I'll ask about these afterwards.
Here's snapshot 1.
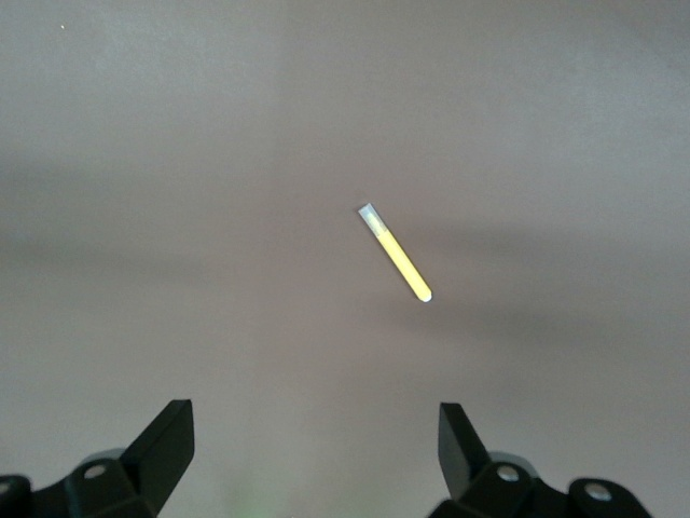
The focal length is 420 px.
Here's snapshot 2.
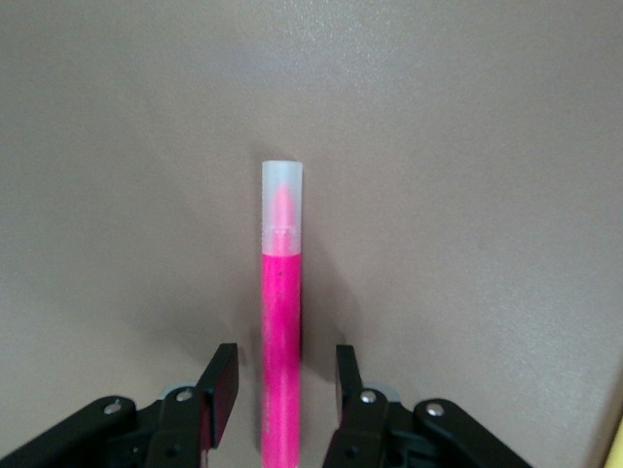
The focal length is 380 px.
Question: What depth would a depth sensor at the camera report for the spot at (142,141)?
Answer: About 6.0 inches.

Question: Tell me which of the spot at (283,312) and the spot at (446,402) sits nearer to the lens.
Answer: The spot at (446,402).

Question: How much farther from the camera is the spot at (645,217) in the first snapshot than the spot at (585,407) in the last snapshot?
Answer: 12.2 inches.

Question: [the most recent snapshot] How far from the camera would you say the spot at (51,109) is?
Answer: About 6.0 inches.

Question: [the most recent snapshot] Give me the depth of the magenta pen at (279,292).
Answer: About 5.7 inches.

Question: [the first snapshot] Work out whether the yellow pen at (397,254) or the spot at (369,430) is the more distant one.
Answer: The spot at (369,430).

